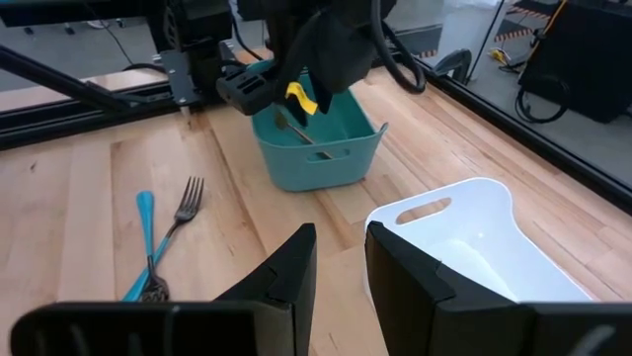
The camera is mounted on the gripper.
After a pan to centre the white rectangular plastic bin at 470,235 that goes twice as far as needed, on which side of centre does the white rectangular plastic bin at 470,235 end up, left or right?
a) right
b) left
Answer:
b) left
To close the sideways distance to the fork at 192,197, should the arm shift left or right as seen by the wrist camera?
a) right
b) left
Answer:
b) left
